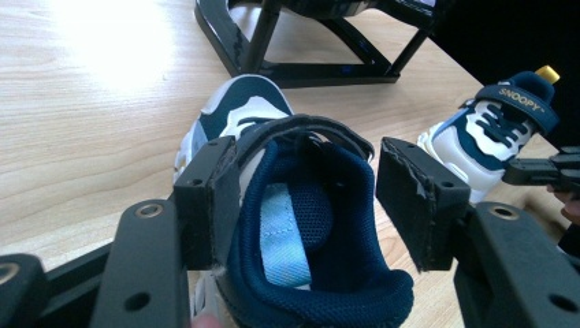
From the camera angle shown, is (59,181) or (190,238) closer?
(190,238)

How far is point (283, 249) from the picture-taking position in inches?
5.26

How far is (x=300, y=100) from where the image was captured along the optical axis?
318 millimetres

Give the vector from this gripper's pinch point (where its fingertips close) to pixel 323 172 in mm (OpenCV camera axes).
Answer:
(8, 3, 45)

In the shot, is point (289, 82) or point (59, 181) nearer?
point (59, 181)

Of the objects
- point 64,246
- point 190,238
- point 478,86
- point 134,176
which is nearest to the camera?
point 190,238

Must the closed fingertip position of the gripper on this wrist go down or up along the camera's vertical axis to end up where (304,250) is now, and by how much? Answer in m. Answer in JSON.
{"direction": "down", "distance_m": 0.038}

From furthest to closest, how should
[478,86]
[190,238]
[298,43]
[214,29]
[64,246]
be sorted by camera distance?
[478,86] > [298,43] > [214,29] > [64,246] > [190,238]

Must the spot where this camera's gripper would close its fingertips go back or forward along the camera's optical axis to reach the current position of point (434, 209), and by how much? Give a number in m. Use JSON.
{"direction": "back", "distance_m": 0.035}

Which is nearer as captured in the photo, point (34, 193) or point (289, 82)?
point (34, 193)

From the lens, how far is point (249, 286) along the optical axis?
0.276 feet

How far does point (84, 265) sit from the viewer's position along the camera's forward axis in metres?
0.065

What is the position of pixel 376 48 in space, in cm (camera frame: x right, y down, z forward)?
(13.6, -18.1, 46.2)

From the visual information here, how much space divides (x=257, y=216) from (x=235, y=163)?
0.064ft

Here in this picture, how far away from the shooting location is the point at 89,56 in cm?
24.0

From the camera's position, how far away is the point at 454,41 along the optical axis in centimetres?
89.0

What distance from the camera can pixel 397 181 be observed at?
0.318 ft

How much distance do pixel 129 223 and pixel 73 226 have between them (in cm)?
12.6

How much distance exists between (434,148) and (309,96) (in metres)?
0.147

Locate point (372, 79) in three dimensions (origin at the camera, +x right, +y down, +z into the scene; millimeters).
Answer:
(112, -114, 400)

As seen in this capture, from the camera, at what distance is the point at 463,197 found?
75 mm

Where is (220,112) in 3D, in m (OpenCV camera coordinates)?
(-0.045, -0.034, 0.195)

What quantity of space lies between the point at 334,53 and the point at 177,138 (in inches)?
11.13

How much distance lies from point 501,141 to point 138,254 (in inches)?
14.04

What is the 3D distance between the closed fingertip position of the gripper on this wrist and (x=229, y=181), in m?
0.036

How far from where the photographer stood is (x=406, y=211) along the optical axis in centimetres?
9.1

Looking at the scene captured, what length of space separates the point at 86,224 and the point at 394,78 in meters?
0.407
